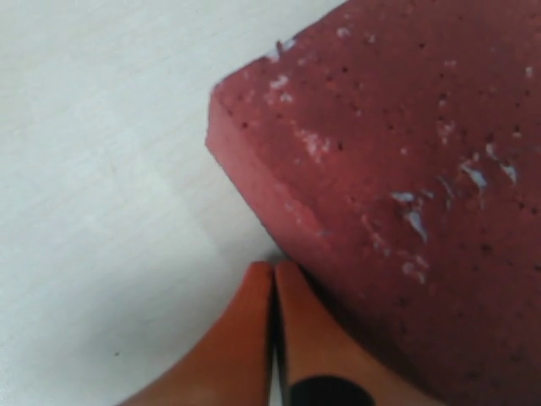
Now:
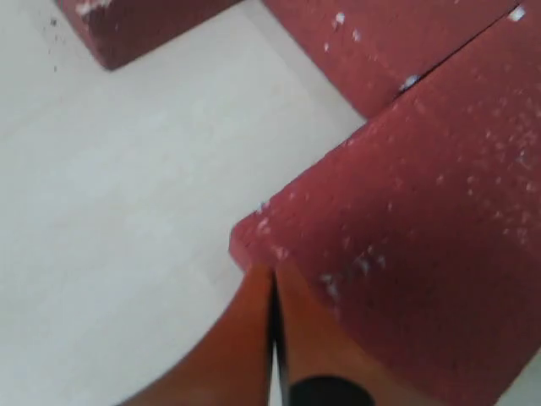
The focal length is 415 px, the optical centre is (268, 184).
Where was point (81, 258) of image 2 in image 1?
out of view
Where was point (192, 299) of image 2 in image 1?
[144, 208]
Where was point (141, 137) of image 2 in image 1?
out of view
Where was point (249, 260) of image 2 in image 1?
[252, 139]
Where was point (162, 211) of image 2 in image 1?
[95, 55]
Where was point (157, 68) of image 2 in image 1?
out of view
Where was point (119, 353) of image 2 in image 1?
[15, 288]
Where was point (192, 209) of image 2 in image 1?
[148, 57]
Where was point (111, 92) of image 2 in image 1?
out of view
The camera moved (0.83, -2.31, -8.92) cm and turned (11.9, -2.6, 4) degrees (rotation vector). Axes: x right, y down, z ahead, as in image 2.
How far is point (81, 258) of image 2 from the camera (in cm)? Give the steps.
Match in image 1: out of view, so can't triangulate
Depth ≈ 21.5 cm
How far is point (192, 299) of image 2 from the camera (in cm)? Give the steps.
Match in image 1: (144, 208)
Lens distortion: small
Corrected for the turn = (144, 208) rotated by (-11.9, 2.6, -4) degrees = (165, 304)
Parallax in x = 165 − 192 = -27 px
Pixels from centre = 165 − 268 = -103 px
Depth = (focal length × move right − pixels from centre × move ahead) ÷ parallax = (415 × 0.83 − (-103) × (-8.92)) ÷ (-27) = (344.45 − 918.76) ÷ (-27) = -574.31 ÷ (-27) = 21.3 cm
